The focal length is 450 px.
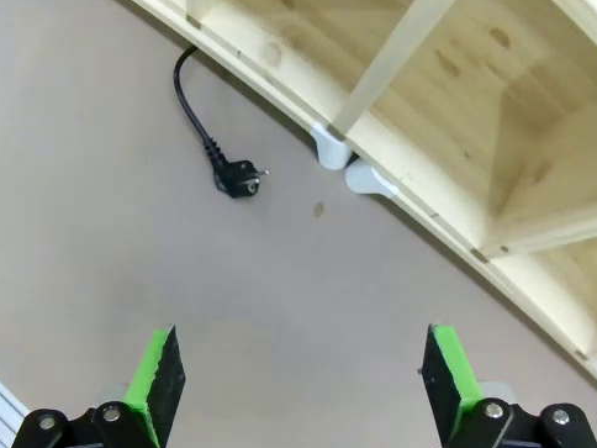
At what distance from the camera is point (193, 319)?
0.42 meters

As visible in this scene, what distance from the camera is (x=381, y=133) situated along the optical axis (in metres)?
0.42

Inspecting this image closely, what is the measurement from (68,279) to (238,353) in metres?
0.18

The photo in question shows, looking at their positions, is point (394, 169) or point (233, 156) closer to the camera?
point (394, 169)

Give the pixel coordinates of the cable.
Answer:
(194,112)

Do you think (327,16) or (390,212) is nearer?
(327,16)

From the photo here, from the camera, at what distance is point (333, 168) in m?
0.47

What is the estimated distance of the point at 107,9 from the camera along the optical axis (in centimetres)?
46.3

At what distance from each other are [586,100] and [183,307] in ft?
1.53

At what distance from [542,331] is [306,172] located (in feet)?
1.15

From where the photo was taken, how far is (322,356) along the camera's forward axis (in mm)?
437

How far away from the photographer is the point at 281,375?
42.5 cm

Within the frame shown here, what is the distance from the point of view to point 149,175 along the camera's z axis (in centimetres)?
43.8

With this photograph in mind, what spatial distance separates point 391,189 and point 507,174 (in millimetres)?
133

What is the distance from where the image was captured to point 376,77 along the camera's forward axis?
0.31m

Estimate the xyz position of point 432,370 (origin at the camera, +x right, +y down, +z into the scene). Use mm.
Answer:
(40, 44, 125)

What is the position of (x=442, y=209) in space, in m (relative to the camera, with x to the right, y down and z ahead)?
(0.138, -0.014, 0.415)

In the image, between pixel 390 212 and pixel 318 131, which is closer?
pixel 318 131
